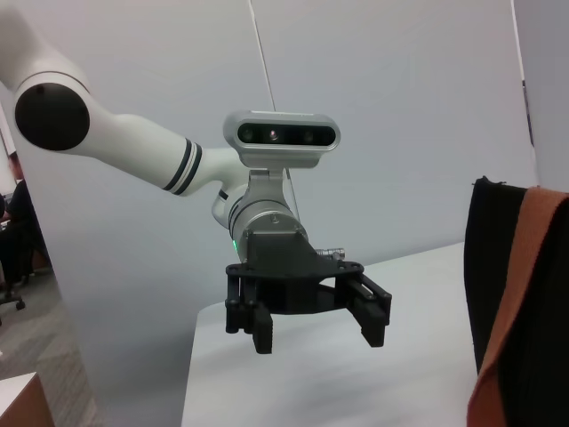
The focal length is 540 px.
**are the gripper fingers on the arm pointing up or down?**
Pointing down

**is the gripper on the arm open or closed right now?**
The gripper is open, with its fingers apart.

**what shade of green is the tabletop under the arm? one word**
White

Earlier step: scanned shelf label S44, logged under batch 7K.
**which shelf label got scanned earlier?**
Shelf label S44

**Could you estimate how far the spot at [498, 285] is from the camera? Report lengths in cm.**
32.0

